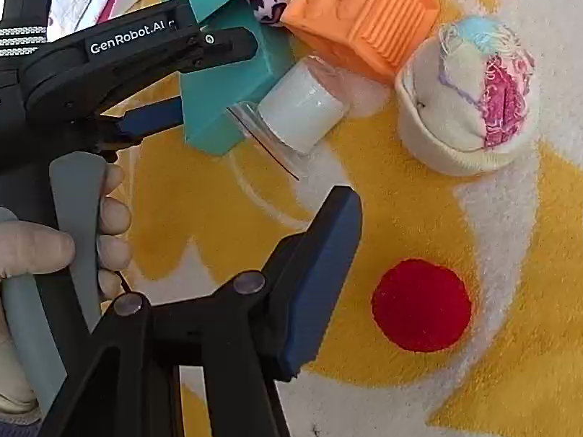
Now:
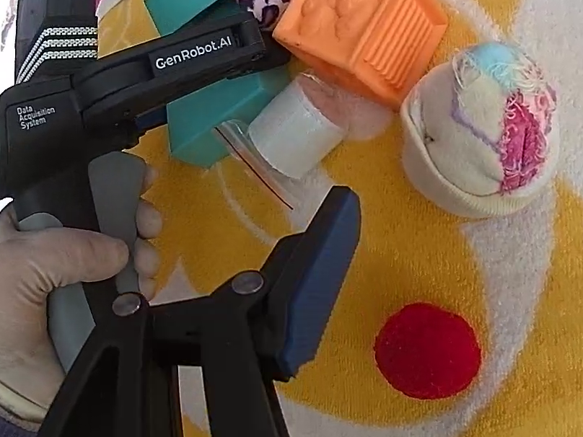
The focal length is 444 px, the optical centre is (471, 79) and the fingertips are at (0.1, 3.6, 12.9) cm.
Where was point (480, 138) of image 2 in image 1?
[464, 98]
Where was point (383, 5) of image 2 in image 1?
out of view
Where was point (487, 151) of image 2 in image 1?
[470, 109]
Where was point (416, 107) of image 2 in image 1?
[409, 77]
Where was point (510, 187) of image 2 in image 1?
[493, 143]
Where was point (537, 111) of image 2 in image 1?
[515, 73]
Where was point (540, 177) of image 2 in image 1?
[520, 134]
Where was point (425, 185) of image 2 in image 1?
[418, 148]
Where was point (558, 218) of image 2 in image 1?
[542, 178]
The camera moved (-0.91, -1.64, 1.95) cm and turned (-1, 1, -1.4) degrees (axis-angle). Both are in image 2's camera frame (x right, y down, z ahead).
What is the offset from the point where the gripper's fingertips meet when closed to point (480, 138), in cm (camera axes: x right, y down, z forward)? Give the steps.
In image 1: (464, 98)
Lens distortion: small
Without the rotation = (464, 98) rotated by (1, -1, 1.4) degrees = (456, 90)
Shift in y = 90 - 138 = -48 px
Pixels from centre = 90 - 79 = 11 px
Depth = (focal length * move down - pixels from centre * move ahead) / shift = (444 * (-1.64) - 11 * 1.95) / (-48) = (-728.16 - 21.45) / (-48) = -749.61 / (-48) = 15.6 cm
Right of the camera = (x - centre x) * depth / focal length = (480 - 471) * 15.6 / 444 = 0.3 cm
Down from the camera = (y - centre y) * depth / focal length = (138 - 79) * 15.6 / 444 = 2.1 cm
From the fingertips = (right, down, depth) - fingertips = (0.3, 2.1, 15.6) - (0.1, 3.6, 12.9) = (0.2, -1.5, 2.7) cm
Is that point where the fingertips would close? no
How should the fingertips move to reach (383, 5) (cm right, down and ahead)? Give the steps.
In image 1: out of view, so can't triangulate
Estimated depth ~ 18.0 cm
Right of the camera ~ -3.7 cm
Down from the camera ~ -3.1 cm
From the fingertips = (right, down, depth) - fingertips = (-3.7, -3.1, 18.0) - (0.1, 3.6, 12.9) = (-3.8, -6.7, 5.1) cm
Is that point where the fingertips would close? no
